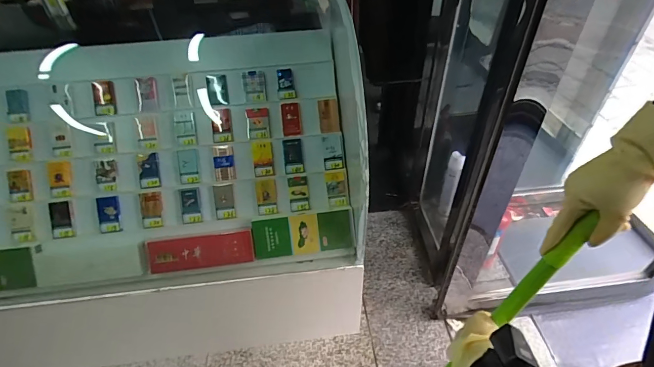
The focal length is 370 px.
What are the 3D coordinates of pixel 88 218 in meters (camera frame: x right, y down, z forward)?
(-0.672, 0.098, 1.039)

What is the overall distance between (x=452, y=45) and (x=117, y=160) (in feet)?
3.861

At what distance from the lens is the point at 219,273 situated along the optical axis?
1.050 meters

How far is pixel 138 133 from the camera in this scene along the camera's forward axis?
1.079m

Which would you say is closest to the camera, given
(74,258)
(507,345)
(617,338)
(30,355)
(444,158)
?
(507,345)

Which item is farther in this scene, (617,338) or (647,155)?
(617,338)

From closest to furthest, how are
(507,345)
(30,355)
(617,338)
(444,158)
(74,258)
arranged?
1. (507,345)
2. (74,258)
3. (30,355)
4. (617,338)
5. (444,158)

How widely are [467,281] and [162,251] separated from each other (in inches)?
47.85

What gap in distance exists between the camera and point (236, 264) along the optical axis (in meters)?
1.038

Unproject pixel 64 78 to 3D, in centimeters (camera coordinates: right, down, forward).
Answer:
(-74.9, -30.1, 105.3)

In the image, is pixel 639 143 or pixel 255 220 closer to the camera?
pixel 639 143

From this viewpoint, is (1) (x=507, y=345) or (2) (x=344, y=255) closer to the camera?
(1) (x=507, y=345)

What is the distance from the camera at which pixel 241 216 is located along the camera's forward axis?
3.497 ft

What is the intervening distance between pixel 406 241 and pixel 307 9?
1077 mm

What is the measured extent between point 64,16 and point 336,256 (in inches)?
37.63

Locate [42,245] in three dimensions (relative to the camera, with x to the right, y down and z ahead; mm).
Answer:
(-783, 171, 1015)

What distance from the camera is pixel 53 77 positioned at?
1047 millimetres

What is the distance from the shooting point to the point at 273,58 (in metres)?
1.118

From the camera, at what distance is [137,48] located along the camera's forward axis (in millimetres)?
1046

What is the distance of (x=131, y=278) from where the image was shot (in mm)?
1006

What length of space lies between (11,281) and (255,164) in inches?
28.41

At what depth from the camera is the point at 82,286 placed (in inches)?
39.71

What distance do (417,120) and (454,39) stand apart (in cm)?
82.7
